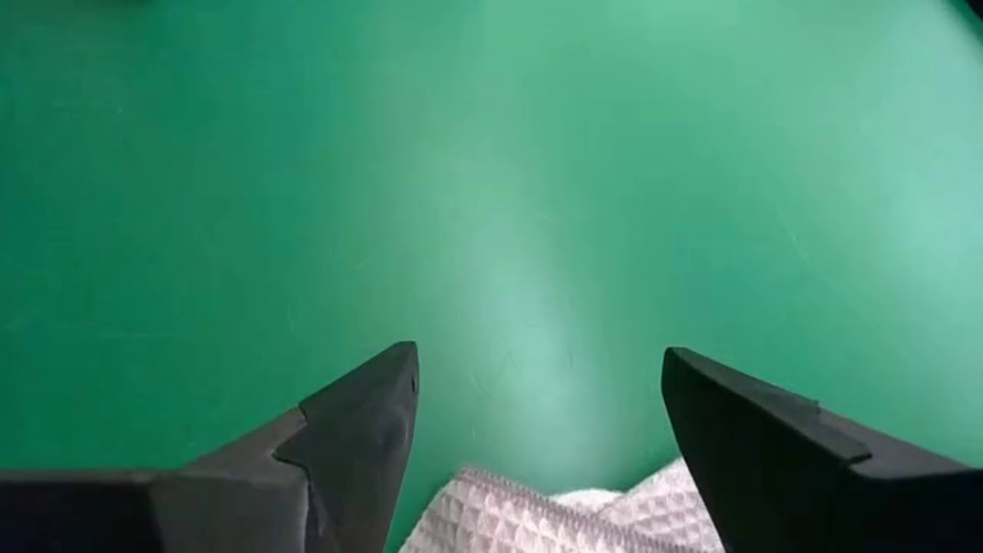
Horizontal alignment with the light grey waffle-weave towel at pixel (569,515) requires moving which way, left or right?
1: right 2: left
1
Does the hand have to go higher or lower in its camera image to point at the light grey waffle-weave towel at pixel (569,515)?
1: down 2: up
1
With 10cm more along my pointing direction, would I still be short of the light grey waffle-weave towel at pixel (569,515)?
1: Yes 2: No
2
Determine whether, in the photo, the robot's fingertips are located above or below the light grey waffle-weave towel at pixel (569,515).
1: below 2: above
2
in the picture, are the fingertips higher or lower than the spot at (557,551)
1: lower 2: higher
2
